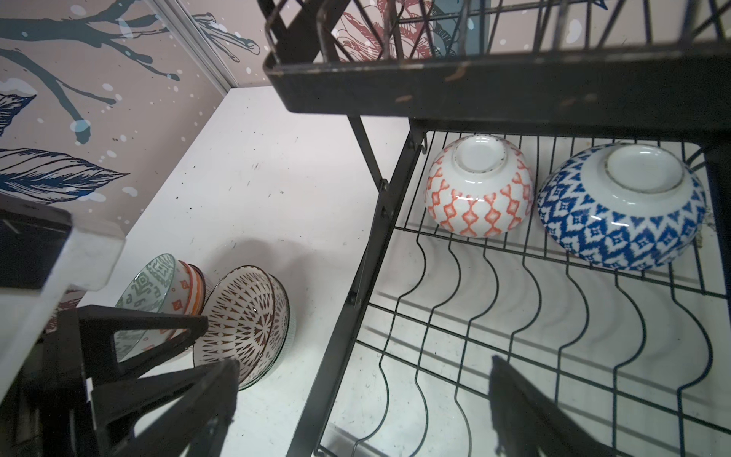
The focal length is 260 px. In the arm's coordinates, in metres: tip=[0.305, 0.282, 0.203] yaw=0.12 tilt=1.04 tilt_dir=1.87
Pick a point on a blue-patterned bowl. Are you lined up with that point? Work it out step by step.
Blue-patterned bowl: at (623, 198)
Spot straight below the gripper: (418, 385)
Error right in the picture ≈ 0.178 m
Error up in the picture ≈ 0.117 m
Picture right, in the arm's axes = (cos(yaw), sin(yaw)) = (cos(0.12), sin(0.12)) = (0.993, 0.120)
Picture up, in the arm's axes = (-sin(yaw), cos(yaw)) = (-0.120, 0.993)
Move = error right × picture right + error up × picture up = 0.178 × (0.993, 0.120) + 0.117 × (-0.120, 0.993) = (0.163, 0.138) m
Goal = tip + move = (0.305, 0.282) + (0.163, 0.138) = (0.468, 0.420) m
Length of the move = √(0.163² + 0.138²) = 0.214 m
Lined up (within 0.02 m)? 0.214 ≥ 0.02, so no
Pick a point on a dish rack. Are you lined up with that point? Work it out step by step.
Dish rack: at (658, 400)
Spot straight below the gripper: (418, 385)
Error right in the picture ≈ 0.173 m
Error up in the picture ≈ -0.009 m
Picture right, in the arm's axes = (cos(yaw), sin(yaw)) = (cos(0.12), sin(0.12)) = (0.993, 0.120)
Picture up, in the arm's axes = (-sin(yaw), cos(yaw)) = (-0.120, 0.993)
Move = error right × picture right + error up × picture up = 0.173 × (0.993, 0.120) + (-0.009) × (-0.120, 0.993) = (0.173, 0.012) m
Goal = tip + move = (0.305, 0.282) + (0.173, 0.012) = (0.478, 0.294) m
Length of the move = √(0.173² + 0.012²) = 0.173 m
Lined up (within 0.02 m)? 0.173 ≥ 0.02, so no
